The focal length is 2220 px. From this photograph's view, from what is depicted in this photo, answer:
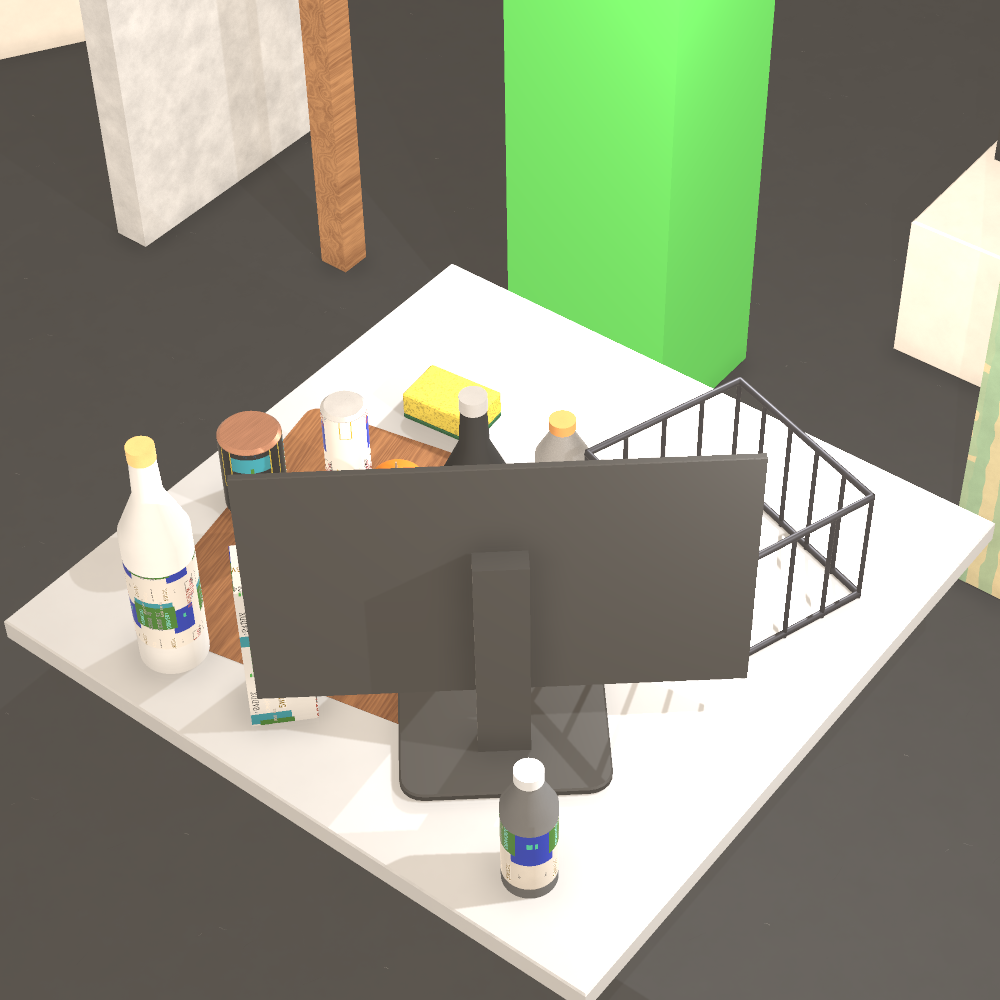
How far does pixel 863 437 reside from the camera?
12.450 ft

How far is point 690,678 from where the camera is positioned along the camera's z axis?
7.451 feet

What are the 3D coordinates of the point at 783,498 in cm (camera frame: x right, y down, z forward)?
(32.0, -0.2, 250.8)

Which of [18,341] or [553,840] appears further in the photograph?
[18,341]

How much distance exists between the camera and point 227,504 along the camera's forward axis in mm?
2564

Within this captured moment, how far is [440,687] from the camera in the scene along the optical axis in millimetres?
2264

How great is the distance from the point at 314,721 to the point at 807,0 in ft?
9.517

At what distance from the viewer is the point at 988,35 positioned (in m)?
4.677

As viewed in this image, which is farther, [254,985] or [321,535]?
[254,985]

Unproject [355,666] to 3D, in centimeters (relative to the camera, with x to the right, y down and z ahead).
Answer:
(-14.6, 16.8, 223.6)

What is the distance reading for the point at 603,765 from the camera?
7.488 feet

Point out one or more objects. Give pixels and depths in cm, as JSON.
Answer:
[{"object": "bottle", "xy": [529, 832], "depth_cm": 210.4}, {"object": "sponge", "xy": [441, 401], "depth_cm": 264.6}]

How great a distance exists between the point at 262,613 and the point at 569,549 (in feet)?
1.015

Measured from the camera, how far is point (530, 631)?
2.211 meters

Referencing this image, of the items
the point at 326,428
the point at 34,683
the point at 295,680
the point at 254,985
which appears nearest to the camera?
the point at 295,680

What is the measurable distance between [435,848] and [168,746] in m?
1.190

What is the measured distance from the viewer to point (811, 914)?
3098 millimetres

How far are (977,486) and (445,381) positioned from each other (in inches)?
42.90
